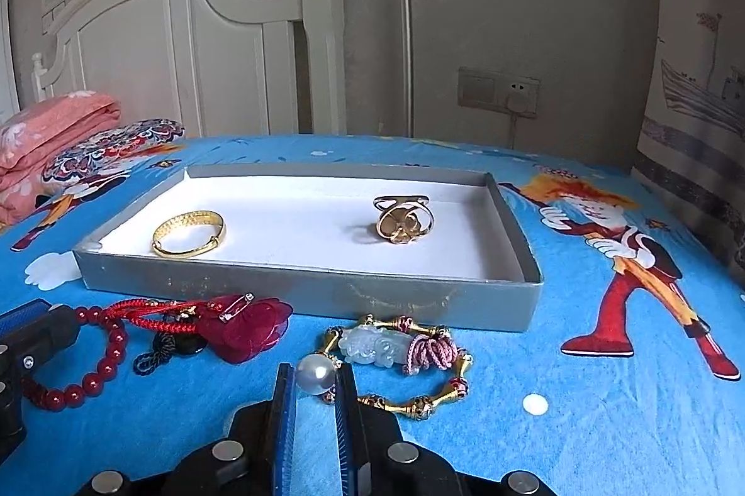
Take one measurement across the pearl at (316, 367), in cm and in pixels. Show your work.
True span ≈ 1.9 cm
Opposite edges: (312, 394), (319, 353)
Span in pixels = √((319 − 312)² + (394 − 353)²) = 42 px
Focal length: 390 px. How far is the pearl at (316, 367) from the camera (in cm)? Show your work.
Depth = focal length × true span ÷ span in pixels = 390 × 1.9 ÷ 42 = 17.6 cm
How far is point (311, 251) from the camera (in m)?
0.27
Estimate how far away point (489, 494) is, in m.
0.06
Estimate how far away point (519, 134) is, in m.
0.72
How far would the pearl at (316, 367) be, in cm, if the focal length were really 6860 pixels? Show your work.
Depth = focal length × true span ÷ span in pixels = 6860 × 1.9 ÷ 42 = 310.3 cm
